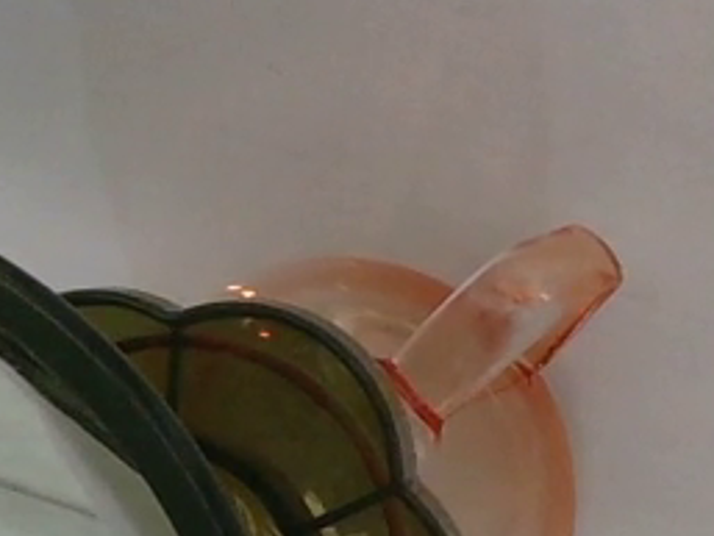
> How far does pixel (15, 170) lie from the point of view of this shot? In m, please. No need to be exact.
Somewhere near 0.29 metres.
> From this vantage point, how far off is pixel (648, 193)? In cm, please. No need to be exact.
It's roughly 24 centimetres from the lens.
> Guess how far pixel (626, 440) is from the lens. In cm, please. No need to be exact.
I'd say 24 centimetres.
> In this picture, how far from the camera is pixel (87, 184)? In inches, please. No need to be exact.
The camera is 11 inches from pixel (87, 184).
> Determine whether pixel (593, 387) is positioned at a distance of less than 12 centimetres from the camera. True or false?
false
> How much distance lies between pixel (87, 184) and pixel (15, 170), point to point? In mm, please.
roughly 20 millimetres
